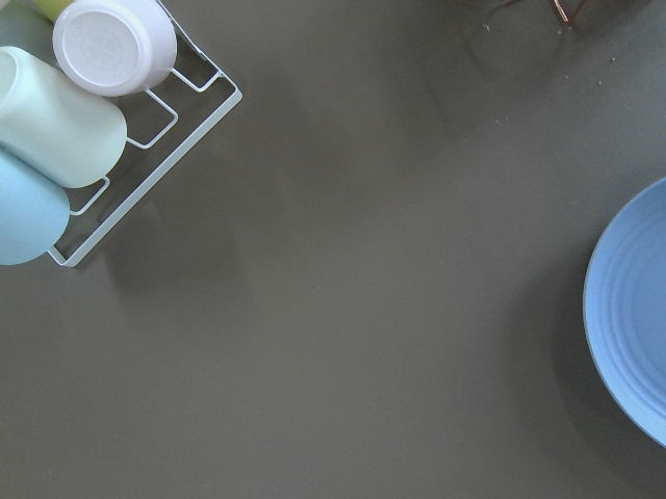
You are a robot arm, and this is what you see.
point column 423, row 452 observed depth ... 38.2 centimetres
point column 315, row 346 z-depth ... 40.5 centimetres
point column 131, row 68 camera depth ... 30.1 centimetres
